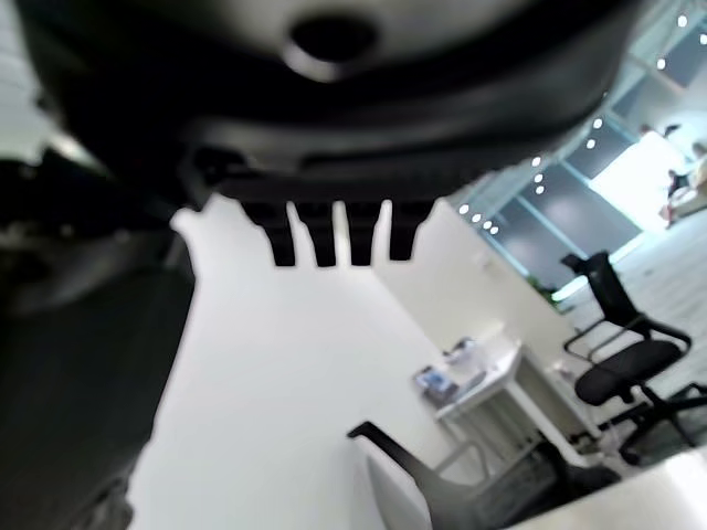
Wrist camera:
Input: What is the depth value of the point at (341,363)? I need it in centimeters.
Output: Around 111.7 centimetres.
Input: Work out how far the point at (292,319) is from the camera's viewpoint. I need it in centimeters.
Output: Around 110.8 centimetres.
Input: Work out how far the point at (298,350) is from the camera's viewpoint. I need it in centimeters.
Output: Around 103.6 centimetres.
